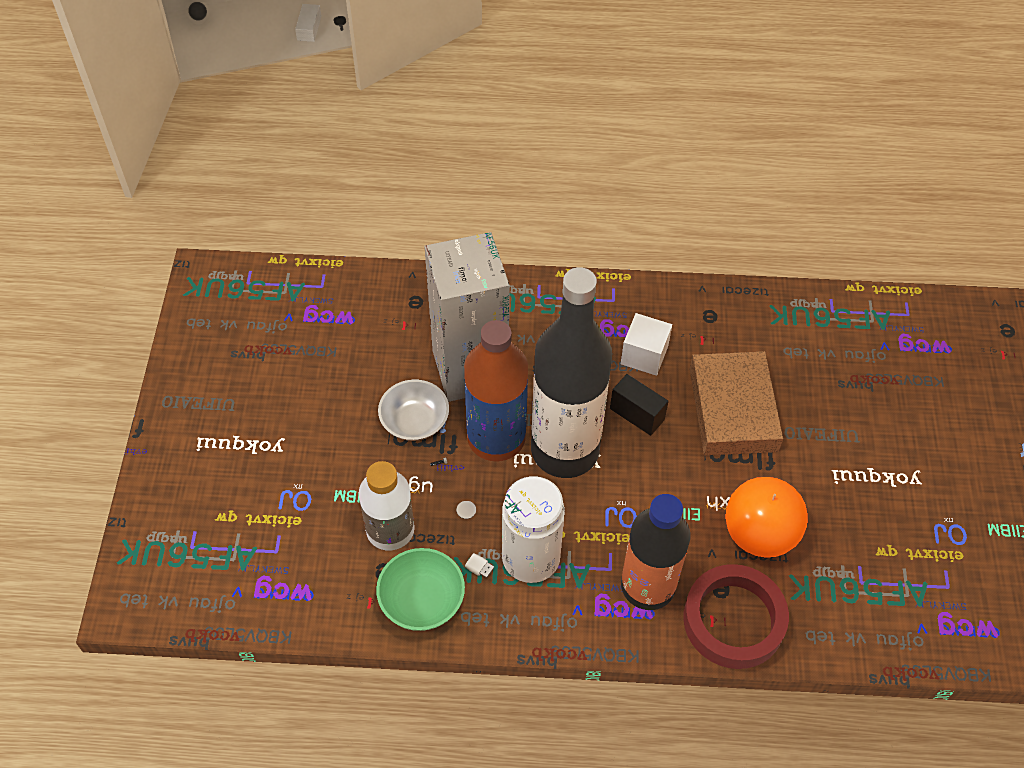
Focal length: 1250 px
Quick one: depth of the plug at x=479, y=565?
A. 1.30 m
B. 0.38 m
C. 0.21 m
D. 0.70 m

A

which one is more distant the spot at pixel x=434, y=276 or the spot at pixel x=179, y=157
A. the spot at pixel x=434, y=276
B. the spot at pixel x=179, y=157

B

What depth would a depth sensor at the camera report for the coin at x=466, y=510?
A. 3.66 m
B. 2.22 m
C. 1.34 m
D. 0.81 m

C

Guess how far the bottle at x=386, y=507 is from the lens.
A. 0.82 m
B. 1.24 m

B

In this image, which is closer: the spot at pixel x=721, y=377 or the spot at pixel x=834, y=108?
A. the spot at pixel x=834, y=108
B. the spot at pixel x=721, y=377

B

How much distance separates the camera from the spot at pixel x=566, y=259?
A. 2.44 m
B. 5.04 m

A

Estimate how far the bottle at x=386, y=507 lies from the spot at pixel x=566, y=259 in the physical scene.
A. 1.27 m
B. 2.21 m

A

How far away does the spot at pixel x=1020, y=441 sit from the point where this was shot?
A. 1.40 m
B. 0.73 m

A

